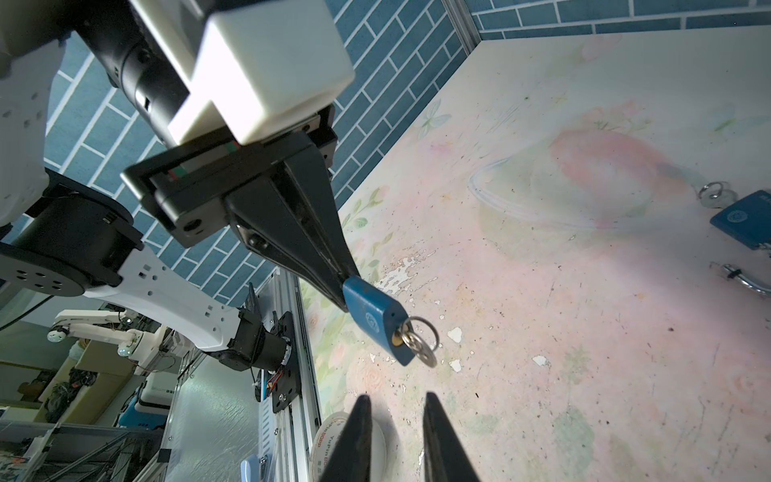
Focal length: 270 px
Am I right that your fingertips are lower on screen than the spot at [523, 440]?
no

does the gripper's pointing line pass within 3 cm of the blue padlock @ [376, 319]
yes

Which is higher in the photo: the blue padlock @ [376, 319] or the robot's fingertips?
the blue padlock @ [376, 319]

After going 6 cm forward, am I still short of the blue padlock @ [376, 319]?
no

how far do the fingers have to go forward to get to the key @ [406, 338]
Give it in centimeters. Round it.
2

